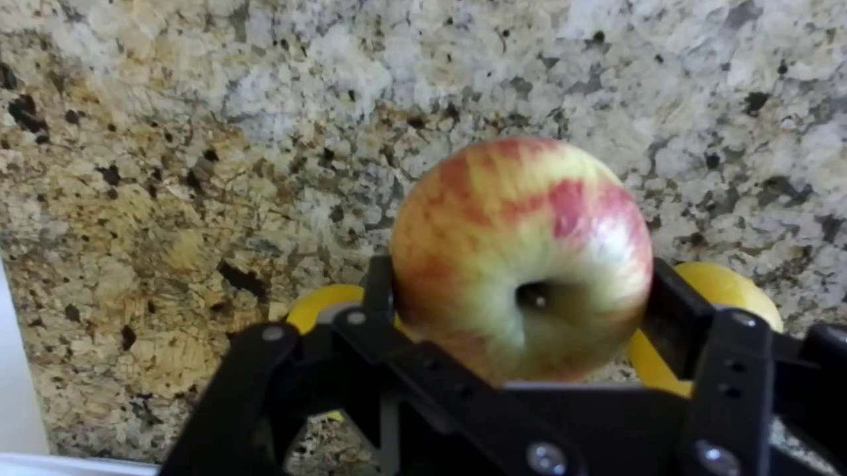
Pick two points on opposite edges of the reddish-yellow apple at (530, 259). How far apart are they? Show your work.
Physical size ≈ 7.5 cm
Endpoints: (394, 267), (651, 253)
Size in the image = √((651 − 394)² + (267 − 253)²) = 257 px
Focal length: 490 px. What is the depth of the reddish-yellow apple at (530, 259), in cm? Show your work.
Depth = focal length × physical size ÷ size in the image = 490 × 7.5 ÷ 257 = 14.3 cm
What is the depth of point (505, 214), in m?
0.130
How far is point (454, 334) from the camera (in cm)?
14.0
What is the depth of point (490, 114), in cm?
22.3
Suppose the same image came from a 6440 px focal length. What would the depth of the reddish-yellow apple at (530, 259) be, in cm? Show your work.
Depth = focal length × physical size ÷ size in the image = 6440 × 7.5 ÷ 257 = 187.9 cm
